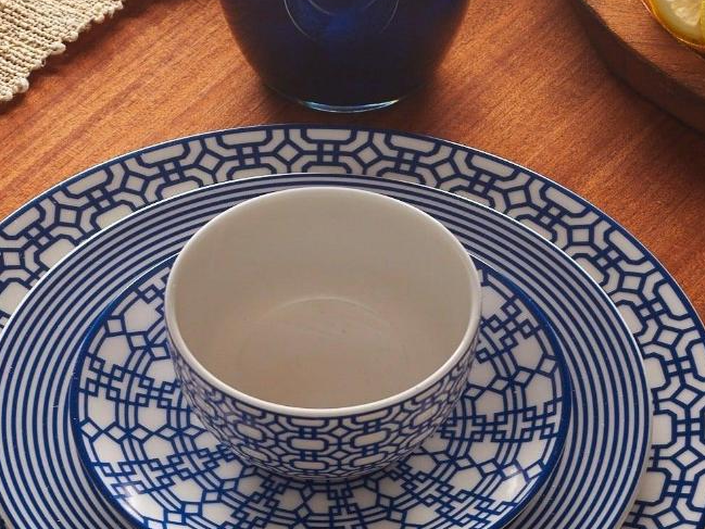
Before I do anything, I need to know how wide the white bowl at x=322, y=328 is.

About 102 mm

